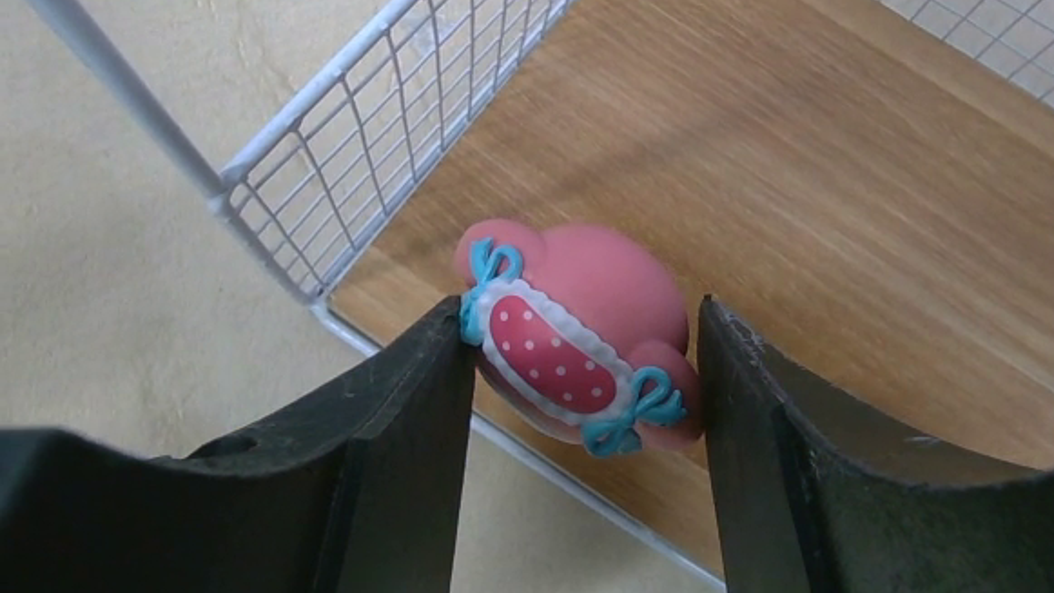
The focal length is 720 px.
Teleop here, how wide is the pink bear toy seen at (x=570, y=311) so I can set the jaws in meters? Around 0.039 m, I'd say.
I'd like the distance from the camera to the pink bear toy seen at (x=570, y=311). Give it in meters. The camera is 0.118 m from the pink bear toy seen at (x=570, y=311).
